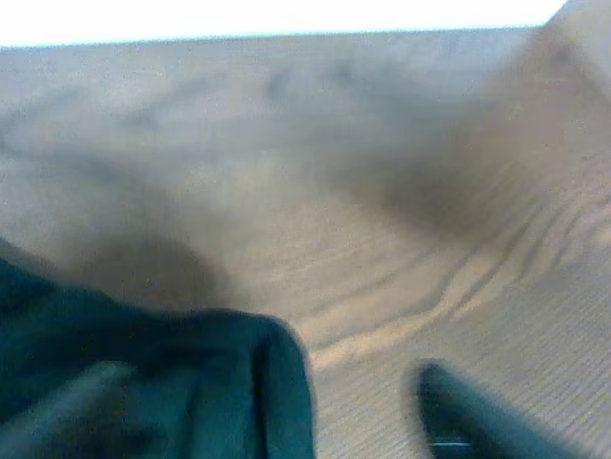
[request] As seen in the photo, which lies farther from the camera: the surface at (342,353) or the surface at (69,324)?
[reply] surface at (342,353)
[request] Say the depth of the surface at (101,73). Measure in metres. Just the number.
[reply] 0.356
[request] Give me the depth of the surface at (585,65). Measure in metres. Just the number.
[reply] 0.690
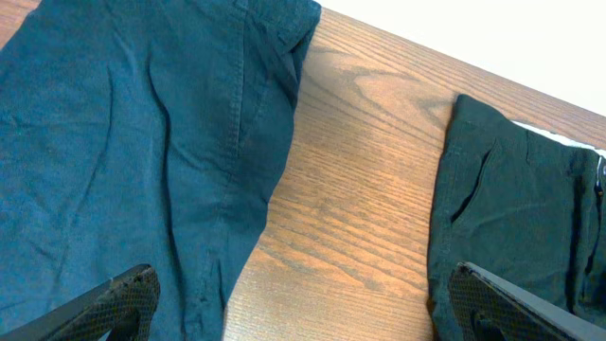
[request] As seen in the photo, which lies farther from the camera: the surface at (20,323) or the surface at (514,189)?
[reply] surface at (514,189)
[request] Say the depth of the surface at (85,239). Measure in metres. Just the number.
[reply] 0.243
[request] Give me the depth of the surface at (518,297). Measure in metres. Just the number.
[reply] 0.071
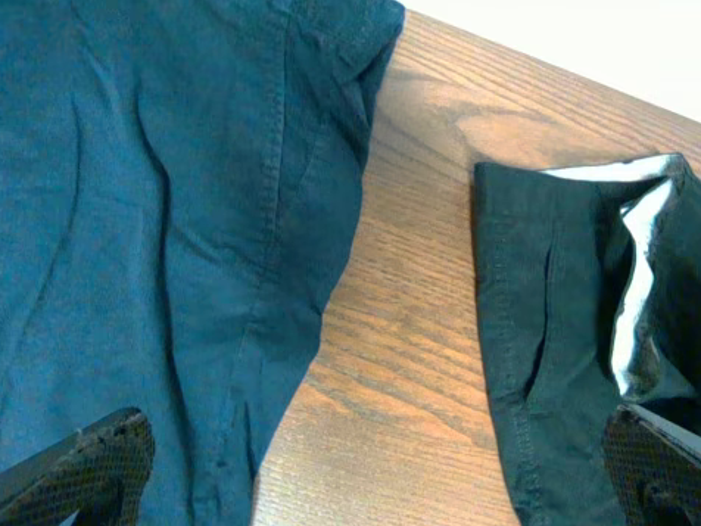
[request] As seen in the photo, which lies farther from the camera: the surface at (373,34) or the surface at (134,463)?
[reply] surface at (373,34)
[request] Say the depth of the surface at (8,137). Measure in metres. Just the number.
[reply] 0.256
[request] Give me the depth of the surface at (511,410). Measure in metres. Just the number.
[reply] 0.337
